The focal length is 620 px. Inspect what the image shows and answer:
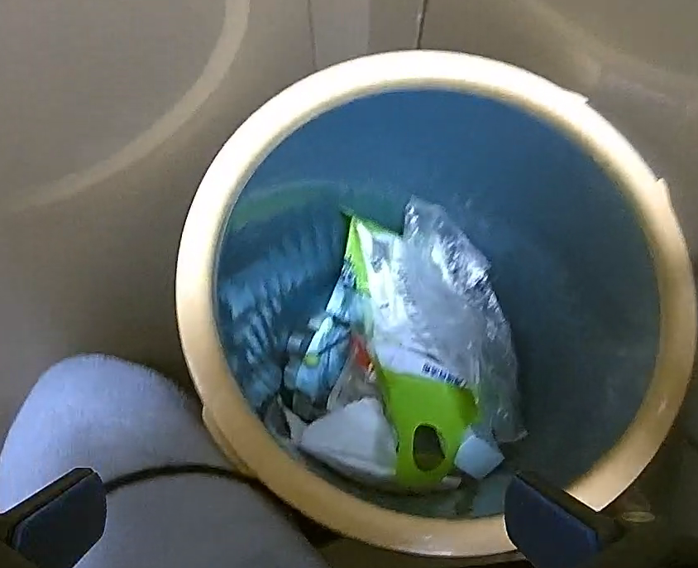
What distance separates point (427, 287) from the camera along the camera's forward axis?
408 mm

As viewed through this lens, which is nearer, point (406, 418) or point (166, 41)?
point (166, 41)

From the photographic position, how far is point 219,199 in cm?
27.8

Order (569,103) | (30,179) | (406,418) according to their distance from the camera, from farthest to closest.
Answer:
1. (406,418)
2. (569,103)
3. (30,179)

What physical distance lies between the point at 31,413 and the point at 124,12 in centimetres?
18.5

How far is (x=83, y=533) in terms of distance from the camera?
0.114 m

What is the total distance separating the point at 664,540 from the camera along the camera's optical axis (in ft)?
0.272

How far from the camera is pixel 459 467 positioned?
37.6 cm

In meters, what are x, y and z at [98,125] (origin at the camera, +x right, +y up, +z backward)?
(-0.121, 0.079, -0.278)

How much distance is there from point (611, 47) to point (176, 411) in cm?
33.6

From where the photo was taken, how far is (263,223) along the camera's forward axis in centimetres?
35.5

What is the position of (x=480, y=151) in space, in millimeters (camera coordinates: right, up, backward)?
(80, 80, -363)

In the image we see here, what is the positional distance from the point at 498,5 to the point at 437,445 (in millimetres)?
291

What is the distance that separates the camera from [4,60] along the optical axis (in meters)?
0.207

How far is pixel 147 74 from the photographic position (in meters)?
0.288

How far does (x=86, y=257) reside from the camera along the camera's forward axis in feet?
1.034

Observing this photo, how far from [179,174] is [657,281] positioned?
264 millimetres

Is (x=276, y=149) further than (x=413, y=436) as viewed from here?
No

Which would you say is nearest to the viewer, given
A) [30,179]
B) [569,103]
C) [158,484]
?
[158,484]

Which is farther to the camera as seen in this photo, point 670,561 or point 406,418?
point 406,418

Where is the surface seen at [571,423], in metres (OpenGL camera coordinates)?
(0.134, -0.081, -0.348)

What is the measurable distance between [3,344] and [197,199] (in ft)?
0.438

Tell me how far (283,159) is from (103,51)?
0.109m
